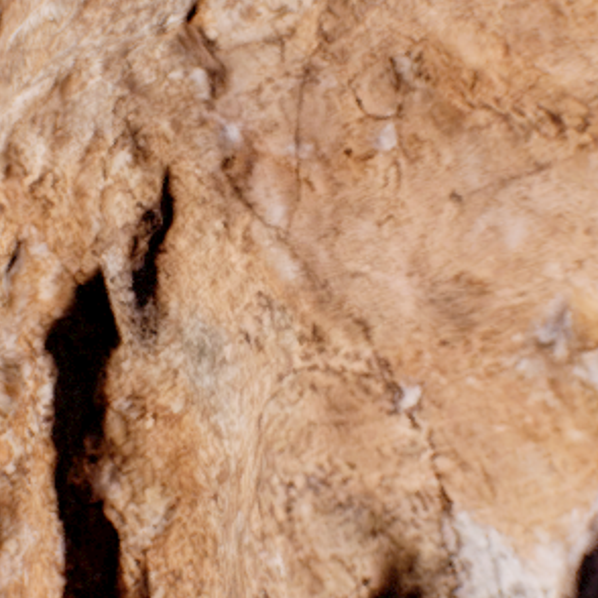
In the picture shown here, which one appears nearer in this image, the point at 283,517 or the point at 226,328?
the point at 283,517

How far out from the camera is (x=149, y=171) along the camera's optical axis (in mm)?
14846

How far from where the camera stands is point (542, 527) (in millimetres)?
9897

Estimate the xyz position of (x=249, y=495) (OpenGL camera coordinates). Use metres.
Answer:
(-0.96, -3.63, -12.22)

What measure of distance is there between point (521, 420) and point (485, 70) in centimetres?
758

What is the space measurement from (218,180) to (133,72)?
4.12 metres

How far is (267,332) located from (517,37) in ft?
26.4

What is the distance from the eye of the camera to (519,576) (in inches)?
390

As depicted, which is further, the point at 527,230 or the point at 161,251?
the point at 161,251

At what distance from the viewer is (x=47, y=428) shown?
14649 millimetres

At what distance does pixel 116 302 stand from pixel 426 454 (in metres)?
8.29

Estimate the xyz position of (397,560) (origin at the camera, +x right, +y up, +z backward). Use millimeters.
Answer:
(1524, -4120, -10626)

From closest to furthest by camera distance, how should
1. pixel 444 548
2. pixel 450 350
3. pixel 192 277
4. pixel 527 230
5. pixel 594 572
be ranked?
pixel 594 572
pixel 444 548
pixel 450 350
pixel 527 230
pixel 192 277

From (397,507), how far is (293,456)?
1896 millimetres

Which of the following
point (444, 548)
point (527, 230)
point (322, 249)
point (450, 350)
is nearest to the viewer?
point (444, 548)

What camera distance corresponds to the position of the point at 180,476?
14573 millimetres

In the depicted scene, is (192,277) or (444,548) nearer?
(444,548)

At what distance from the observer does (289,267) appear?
12893 millimetres

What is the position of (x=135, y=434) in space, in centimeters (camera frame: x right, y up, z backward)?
(-385, -313, -1505)

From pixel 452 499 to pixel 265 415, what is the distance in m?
3.64

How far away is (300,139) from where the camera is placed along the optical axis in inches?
579

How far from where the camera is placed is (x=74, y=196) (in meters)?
15.4

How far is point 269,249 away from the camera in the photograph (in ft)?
43.7
